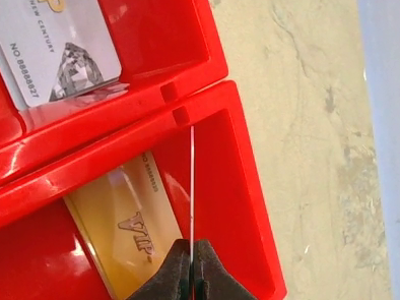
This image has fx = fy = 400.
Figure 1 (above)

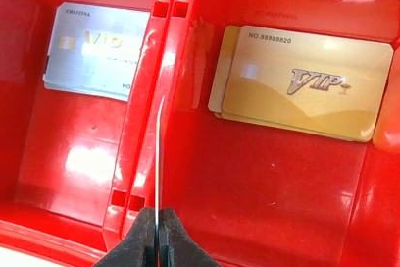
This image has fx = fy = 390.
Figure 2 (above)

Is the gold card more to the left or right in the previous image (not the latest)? left
